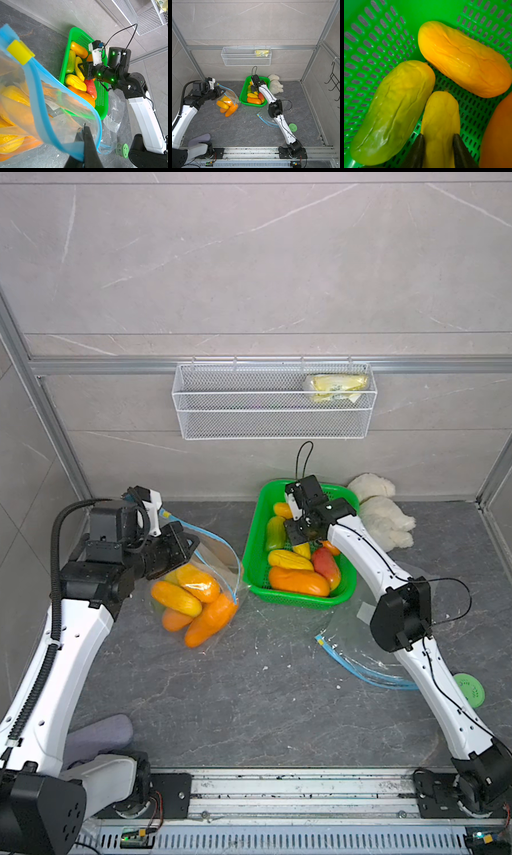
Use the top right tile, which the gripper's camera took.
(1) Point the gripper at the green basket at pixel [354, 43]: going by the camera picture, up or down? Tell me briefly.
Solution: Up, in the camera frame.
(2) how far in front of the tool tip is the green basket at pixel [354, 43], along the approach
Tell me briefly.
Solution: 0.8 inches in the pointing direction.
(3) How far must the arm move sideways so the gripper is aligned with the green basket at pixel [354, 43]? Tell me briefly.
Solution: It comes to 2.8 inches left.
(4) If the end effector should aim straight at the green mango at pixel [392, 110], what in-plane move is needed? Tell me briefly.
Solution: That's 1.7 inches left and 1.2 inches up.
